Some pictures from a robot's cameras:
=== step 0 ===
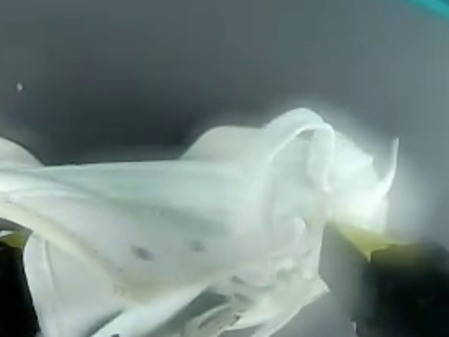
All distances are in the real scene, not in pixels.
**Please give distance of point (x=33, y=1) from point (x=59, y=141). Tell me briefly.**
About 7.2 centimeters.

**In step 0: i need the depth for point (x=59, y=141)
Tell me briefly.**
15.5 centimeters or so.

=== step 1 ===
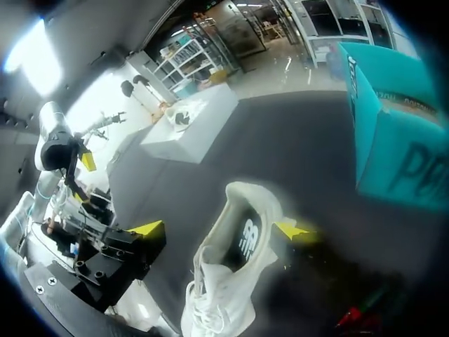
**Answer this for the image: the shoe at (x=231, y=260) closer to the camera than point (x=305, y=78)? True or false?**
True.

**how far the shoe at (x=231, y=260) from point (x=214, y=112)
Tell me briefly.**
Estimated: 40.3 centimeters.

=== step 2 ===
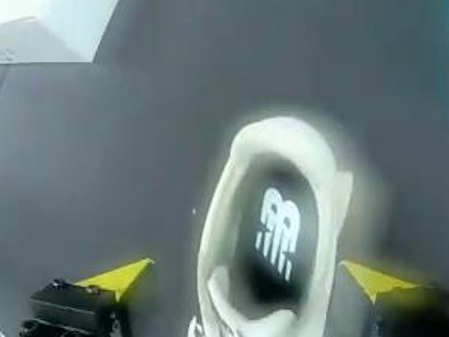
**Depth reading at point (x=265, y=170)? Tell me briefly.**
Maybe 18.3 centimeters.

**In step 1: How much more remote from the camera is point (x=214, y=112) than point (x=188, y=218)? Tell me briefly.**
Looks like 10.9 centimeters.

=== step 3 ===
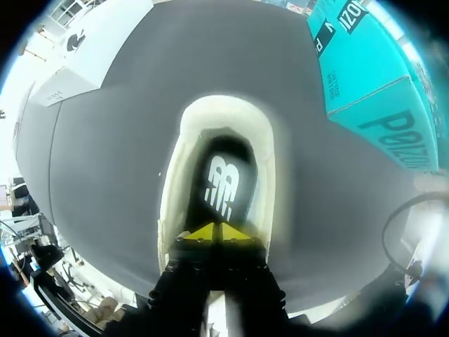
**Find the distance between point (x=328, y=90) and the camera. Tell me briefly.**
15.0 centimeters.

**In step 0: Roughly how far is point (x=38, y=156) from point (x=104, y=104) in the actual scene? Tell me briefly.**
My estimate is 4.3 centimeters.

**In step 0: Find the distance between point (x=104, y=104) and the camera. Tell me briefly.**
16.2 centimeters.

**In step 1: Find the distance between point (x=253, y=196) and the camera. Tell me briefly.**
Point (x=253, y=196) sits about 15.6 centimeters away.

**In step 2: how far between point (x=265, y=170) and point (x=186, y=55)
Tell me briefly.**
About 17.8 centimeters apart.

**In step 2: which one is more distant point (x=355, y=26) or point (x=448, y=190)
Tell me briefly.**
My answer is point (x=355, y=26).

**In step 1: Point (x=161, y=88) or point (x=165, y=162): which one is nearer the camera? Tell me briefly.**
Point (x=165, y=162) is the nearer one.

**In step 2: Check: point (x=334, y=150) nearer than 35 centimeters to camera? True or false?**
True.

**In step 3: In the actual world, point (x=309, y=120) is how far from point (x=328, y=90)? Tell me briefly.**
Estimated: 6.3 centimeters.

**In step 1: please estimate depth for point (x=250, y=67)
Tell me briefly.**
Its depth is about 314.7 centimeters.

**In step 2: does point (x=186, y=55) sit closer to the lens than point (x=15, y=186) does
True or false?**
True.

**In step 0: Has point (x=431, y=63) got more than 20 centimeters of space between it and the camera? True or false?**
True.

